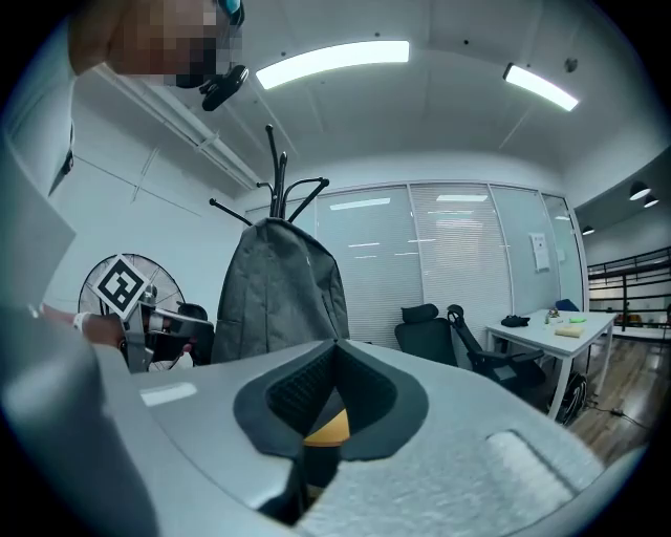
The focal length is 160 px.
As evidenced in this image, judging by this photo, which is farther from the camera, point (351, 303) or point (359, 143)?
point (359, 143)

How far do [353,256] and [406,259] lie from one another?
52.3 cm

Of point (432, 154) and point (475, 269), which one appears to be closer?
point (475, 269)

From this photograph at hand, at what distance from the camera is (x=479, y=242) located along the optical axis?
131.9cm

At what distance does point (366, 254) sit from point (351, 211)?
1.674 feet

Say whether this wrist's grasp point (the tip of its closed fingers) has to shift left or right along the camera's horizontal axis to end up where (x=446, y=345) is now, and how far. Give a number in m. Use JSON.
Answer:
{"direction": "right", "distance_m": 0.898}

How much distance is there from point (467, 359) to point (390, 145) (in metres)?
2.464

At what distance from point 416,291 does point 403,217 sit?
758 mm

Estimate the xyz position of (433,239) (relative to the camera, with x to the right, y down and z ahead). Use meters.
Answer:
(0.980, -0.251, 1.439)

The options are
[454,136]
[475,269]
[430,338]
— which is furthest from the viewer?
[454,136]

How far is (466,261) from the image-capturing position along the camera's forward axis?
4.367 ft

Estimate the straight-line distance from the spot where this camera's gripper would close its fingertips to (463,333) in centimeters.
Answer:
136.4

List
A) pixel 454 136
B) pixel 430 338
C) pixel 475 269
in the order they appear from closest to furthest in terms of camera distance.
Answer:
pixel 430 338
pixel 475 269
pixel 454 136

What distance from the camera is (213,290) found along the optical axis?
166.9 centimetres

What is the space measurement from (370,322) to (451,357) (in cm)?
76.9

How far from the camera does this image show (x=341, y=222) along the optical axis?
5.545ft

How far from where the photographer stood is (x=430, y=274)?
55.08 inches

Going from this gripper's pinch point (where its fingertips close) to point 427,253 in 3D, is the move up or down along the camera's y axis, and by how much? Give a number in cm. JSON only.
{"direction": "up", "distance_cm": 16.5}

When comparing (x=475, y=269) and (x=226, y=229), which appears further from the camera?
(x=226, y=229)

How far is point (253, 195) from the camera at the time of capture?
6.607 ft

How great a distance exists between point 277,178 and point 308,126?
2014mm

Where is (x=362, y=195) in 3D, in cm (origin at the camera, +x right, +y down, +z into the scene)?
(29.3, -77.4, 168.1)

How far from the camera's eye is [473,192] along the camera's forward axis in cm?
139.4

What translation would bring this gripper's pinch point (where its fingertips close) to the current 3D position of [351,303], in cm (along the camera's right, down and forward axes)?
(16.2, 33.3, 142.5)

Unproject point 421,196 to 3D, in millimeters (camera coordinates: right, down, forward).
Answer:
(934, -739, 1525)

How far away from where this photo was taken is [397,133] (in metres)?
1.646

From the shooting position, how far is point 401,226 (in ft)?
5.043
